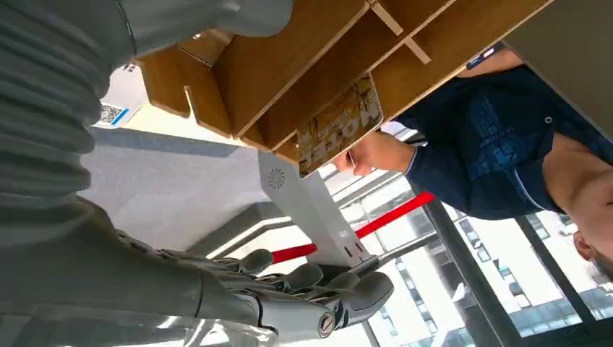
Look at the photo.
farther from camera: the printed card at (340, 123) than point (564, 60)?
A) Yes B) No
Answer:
B)
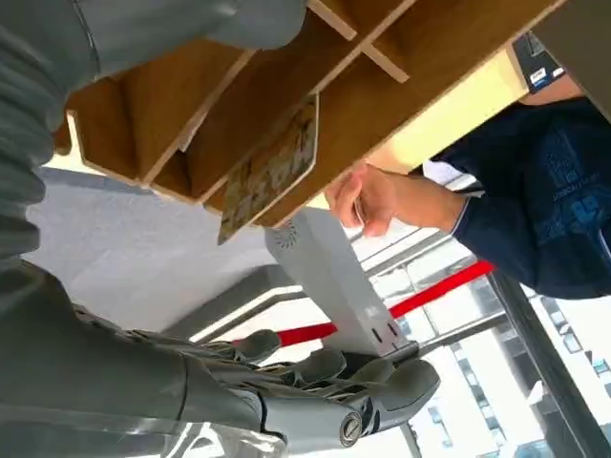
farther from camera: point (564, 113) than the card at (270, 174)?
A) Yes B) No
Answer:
A)
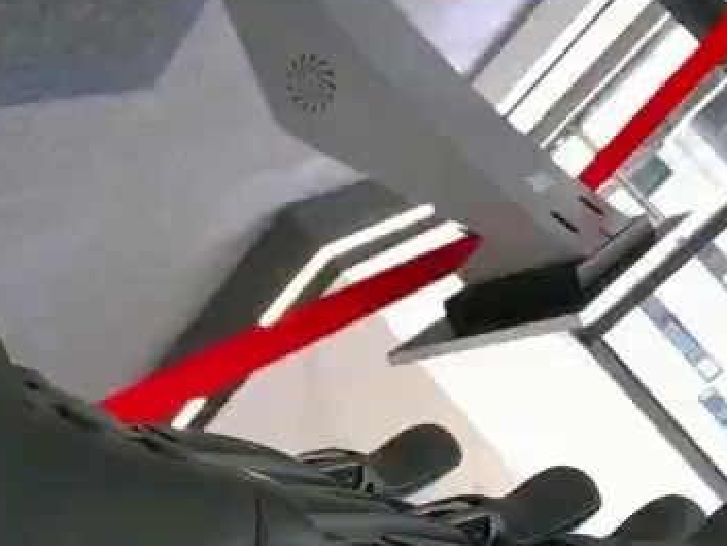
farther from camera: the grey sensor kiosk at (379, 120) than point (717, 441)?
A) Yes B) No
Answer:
B)
